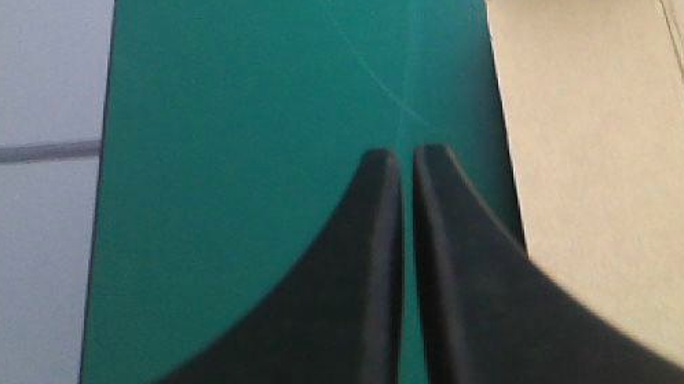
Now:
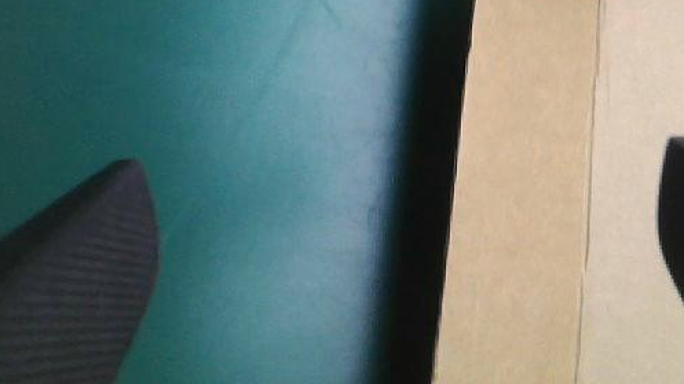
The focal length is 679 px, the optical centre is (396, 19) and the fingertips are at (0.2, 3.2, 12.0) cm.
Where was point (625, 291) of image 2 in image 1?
out of view
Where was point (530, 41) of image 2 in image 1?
[587, 102]
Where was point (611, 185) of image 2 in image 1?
out of view
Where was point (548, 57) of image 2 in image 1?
[617, 106]
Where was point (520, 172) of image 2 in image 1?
[615, 221]
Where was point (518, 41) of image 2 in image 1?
[570, 109]
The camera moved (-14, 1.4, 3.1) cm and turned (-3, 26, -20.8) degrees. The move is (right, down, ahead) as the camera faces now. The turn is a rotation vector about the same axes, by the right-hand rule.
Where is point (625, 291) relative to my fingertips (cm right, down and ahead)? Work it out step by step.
Same point in image 1: out of view, so can't triangulate
Depth by eye ≈ 33.4 cm
Right of the camera ≈ 11.2 cm
Down from the camera ≈ 13.2 cm
From the fingertips = (right, down, depth) - fingertips = (11.2, 13.2, 33.4) - (0.2, 3.2, 12.0) = (11.0, 10.0, 21.4) cm
Between the fingers? no
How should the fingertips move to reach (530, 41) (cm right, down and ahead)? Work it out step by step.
Same point in image 1: (587, 102)
Lens distortion: small
With the camera's turn undone = (587, 102) rotated by (3, -26, 20.8) degrees = (244, 71)
Parallax in x = 244 - 530 = -286 px
Pixels from centre = 244 - 396 = -152 px
Depth = (focal length × move right - pixels from centre × move ahead) / parallax = (679 × (-14) - (-152) × 3.1) / (-286) = (-9506 - (-471.2)) / (-286) = -9034.8 / (-286) = 31.6 cm
Right of the camera = (x - centre x) × depth / focal length = (530 - 396) × 31.6 / 679 = 6.2 cm
Down from the camera = (y - centre y) × depth / focal length = (41 - 19) × 31.6 / 679 = 1.0 cm
From the fingertips = (right, down, depth) - fingertips = (6.2, 1.0, 31.6) - (0.2, 3.2, 12.0) = (6.0, -2.2, 19.6) cm
Between the fingers? no
